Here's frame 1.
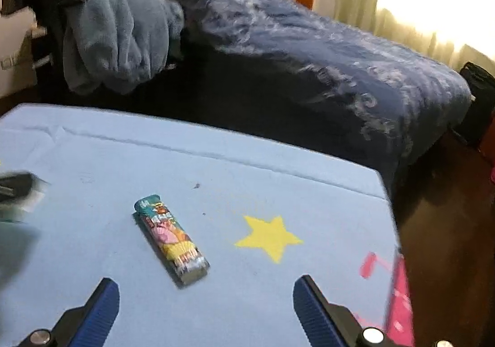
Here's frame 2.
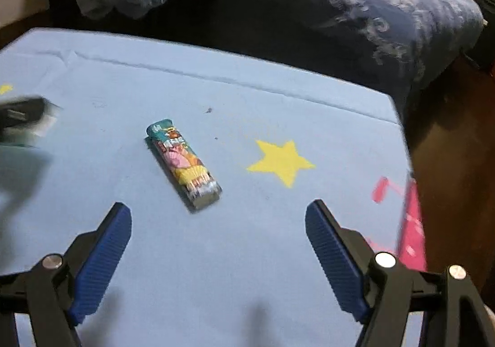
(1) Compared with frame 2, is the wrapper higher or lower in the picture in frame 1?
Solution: lower
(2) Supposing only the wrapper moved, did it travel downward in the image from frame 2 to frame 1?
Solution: yes
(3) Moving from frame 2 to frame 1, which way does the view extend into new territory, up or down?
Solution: up
